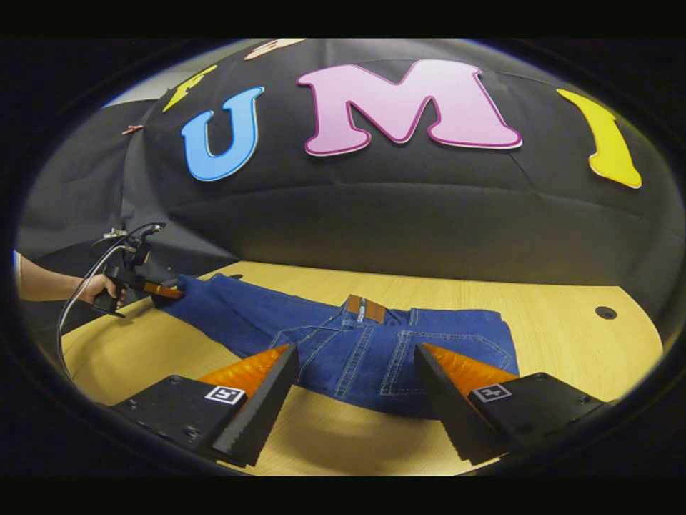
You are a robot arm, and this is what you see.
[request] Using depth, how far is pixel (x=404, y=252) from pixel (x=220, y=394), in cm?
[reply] It comes to 44.8 cm.
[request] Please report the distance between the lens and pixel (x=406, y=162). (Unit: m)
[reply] Estimated at 0.364 m.
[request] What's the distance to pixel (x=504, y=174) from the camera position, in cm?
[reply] Depth: 29.9 cm.
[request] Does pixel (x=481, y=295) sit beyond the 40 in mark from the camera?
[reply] Nope.
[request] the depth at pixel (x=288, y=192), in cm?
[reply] About 49.5 cm from the camera.
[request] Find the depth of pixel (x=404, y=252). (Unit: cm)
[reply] The camera is 47.1 cm from pixel (x=404, y=252).
